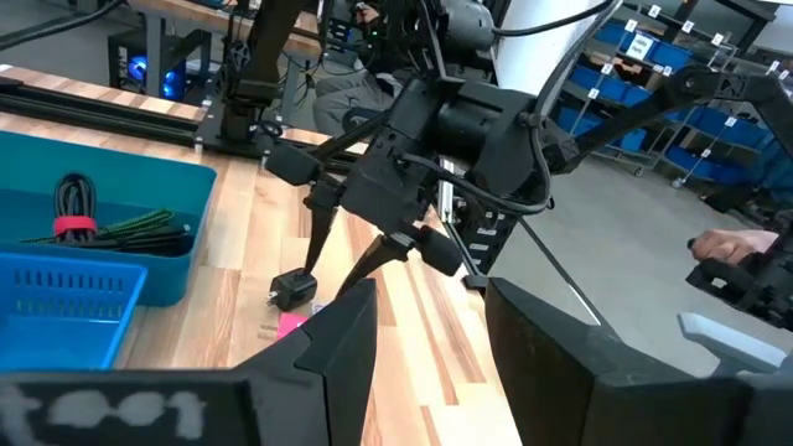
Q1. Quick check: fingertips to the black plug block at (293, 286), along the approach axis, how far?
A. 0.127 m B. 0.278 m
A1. B.

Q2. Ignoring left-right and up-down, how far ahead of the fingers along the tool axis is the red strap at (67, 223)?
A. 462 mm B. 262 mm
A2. B.

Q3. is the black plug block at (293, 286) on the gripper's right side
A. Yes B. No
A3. B.

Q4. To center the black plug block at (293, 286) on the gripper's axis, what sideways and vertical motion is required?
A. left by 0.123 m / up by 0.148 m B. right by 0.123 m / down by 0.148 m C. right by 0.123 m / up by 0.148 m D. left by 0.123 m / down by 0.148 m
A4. D.

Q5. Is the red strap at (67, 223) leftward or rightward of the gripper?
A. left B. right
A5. A.

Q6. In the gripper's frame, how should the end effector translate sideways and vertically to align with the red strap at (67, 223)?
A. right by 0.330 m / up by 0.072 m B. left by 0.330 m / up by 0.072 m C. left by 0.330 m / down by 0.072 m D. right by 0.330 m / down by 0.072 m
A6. C.

